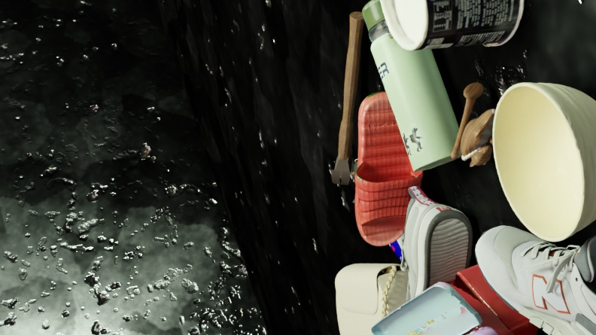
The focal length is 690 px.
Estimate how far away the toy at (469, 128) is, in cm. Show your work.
Edge pixels: (484, 89), (469, 165)
Actual size across the view: about 9.3 cm
Size in the image = sqrt((484 - 469)^2 + (165 - 89)^2) = 77 px
Depth = focal length * actual size / size in the image = 690 * 9.3 / 77 = 83.3 cm
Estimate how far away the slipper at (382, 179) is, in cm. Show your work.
Edge pixels: (384, 92), (384, 245)
Actual size across the view: about 23.1 cm
Size in the image = 245 - 92 = 153 px
Depth = focal length * actual size / size in the image = 690 * 23.1 / 153 = 104.2 cm
